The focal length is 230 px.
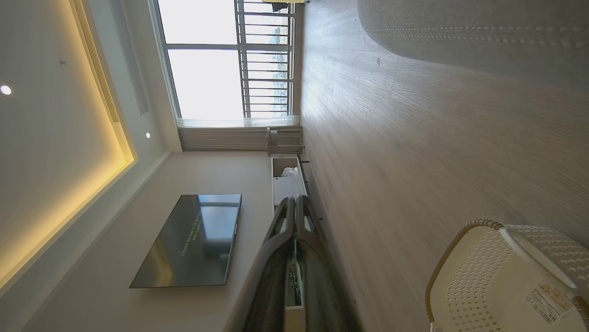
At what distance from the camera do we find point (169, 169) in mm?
3306

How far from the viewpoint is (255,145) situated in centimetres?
372.7

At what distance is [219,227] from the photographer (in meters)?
2.203

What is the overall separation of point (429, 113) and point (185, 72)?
3.583m

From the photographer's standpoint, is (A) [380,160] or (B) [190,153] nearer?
(A) [380,160]

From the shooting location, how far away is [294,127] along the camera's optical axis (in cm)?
341.8

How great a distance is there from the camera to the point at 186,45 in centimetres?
320.7

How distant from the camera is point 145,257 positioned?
2.002m

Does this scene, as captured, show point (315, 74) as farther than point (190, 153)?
No

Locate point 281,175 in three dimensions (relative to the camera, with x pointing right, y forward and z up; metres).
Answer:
(-0.126, 2.484, -0.106)

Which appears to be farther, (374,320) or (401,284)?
(374,320)

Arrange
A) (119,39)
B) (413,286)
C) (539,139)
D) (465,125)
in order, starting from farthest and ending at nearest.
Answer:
(119,39) → (413,286) → (465,125) → (539,139)

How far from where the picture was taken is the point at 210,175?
312.9 cm

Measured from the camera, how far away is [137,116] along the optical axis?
9.846 ft

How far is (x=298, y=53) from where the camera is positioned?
327.1 cm

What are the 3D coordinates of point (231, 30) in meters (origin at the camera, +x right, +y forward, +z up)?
(-0.879, 3.183, 1.916)

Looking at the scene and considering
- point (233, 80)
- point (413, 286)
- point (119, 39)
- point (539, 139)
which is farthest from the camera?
point (233, 80)

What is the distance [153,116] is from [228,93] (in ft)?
3.825

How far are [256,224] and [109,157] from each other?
1.986 metres

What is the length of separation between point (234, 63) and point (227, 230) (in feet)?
8.178

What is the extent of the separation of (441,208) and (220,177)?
2830mm

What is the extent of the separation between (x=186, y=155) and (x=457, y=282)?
3825mm

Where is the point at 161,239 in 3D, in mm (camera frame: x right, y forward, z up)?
(-1206, 2068, -670)
